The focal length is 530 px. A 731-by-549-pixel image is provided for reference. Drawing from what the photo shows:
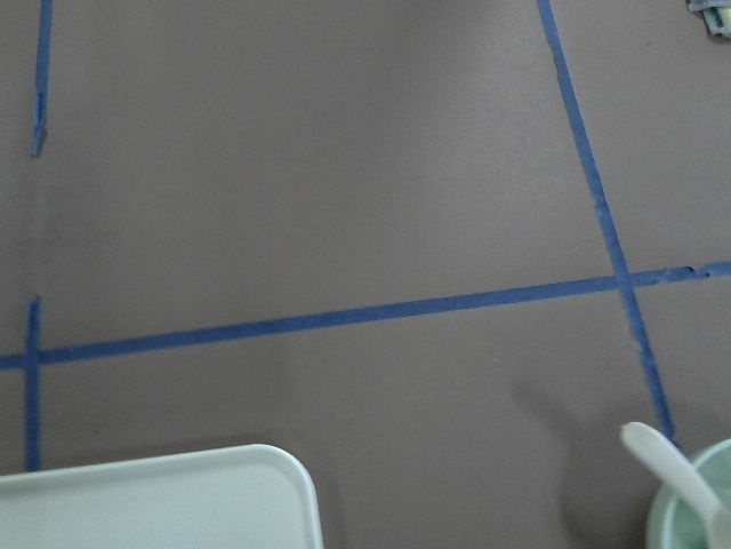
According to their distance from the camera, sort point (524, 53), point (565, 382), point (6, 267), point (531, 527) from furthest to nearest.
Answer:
point (524, 53) > point (6, 267) > point (565, 382) > point (531, 527)

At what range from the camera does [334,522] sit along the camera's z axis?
1.054 feet

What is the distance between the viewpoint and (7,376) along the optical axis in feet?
1.141

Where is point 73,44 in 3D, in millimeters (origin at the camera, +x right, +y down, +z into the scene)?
(-230, -184, 416)

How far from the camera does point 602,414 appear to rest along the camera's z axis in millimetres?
338

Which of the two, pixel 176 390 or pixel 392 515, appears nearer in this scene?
pixel 392 515

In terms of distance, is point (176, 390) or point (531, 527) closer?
point (531, 527)

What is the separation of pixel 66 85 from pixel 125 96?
48mm

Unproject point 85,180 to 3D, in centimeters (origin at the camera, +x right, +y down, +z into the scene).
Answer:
(-20.4, -7.1, 38.5)

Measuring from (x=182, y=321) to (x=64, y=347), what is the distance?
79mm

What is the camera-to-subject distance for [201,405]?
13.44 inches

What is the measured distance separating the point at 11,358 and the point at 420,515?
0.284 meters

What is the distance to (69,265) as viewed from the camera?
14.47 inches

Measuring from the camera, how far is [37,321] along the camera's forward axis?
357 mm

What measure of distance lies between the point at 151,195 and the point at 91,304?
87 mm

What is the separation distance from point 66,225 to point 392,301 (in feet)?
0.775

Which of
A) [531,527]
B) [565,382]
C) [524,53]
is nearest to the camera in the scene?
[531,527]

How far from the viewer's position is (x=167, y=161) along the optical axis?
1.275 ft

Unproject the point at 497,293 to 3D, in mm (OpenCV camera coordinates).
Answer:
(89, 11, 360)

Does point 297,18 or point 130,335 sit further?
point 297,18

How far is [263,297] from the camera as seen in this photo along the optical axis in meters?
0.360

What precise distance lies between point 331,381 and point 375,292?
66 millimetres

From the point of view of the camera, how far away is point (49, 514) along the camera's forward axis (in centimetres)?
32.2
